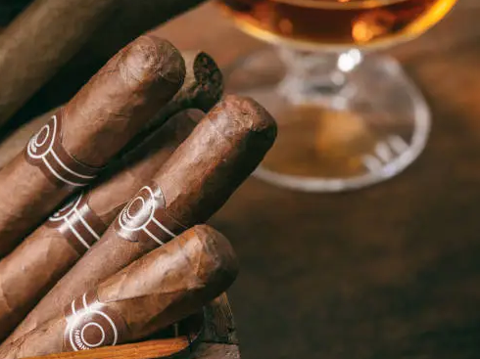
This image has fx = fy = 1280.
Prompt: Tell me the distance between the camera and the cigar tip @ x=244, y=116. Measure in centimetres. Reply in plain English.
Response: From the viewpoint of this photo, the cigar tip @ x=244, y=116 is 27.6 cm away.

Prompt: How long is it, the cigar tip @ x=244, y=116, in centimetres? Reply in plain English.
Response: The actual length of the cigar tip @ x=244, y=116 is close to 1.4 cm.

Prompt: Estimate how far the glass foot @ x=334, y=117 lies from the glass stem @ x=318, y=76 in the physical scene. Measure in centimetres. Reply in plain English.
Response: Measured in 3D, the distance from the glass stem @ x=318, y=76 to the glass foot @ x=334, y=117 is 2.3 cm.

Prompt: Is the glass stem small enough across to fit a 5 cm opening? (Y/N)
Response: Y

